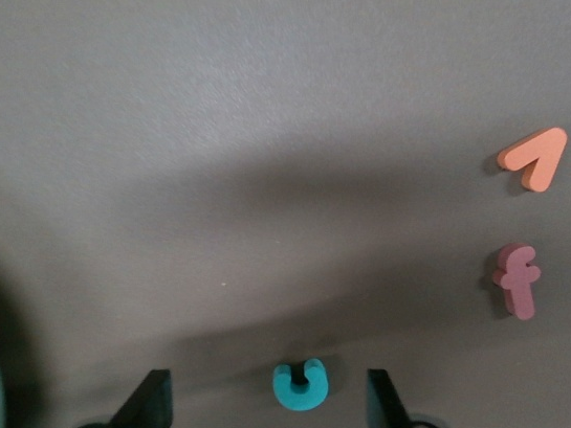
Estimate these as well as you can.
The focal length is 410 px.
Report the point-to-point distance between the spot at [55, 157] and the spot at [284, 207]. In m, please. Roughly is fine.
0.10 m
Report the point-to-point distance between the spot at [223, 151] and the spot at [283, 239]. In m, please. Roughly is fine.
0.04 m
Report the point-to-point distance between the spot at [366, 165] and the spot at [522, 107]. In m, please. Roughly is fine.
0.07 m
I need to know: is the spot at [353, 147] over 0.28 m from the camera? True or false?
false
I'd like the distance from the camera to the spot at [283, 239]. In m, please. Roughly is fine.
0.17 m
